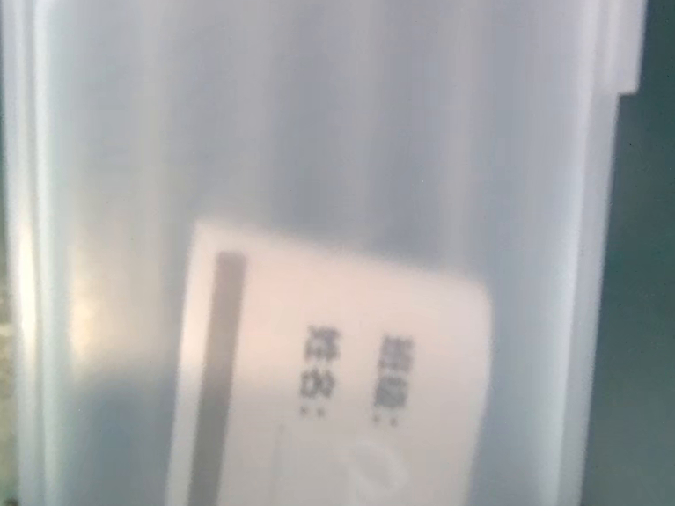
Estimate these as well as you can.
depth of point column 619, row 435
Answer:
approximately 4.0 inches
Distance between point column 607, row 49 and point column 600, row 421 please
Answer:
approximately 2.1 inches
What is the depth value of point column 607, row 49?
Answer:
approximately 3.6 inches
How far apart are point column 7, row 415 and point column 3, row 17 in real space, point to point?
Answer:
approximately 2.2 inches
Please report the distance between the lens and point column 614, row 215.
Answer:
approximately 3.8 inches
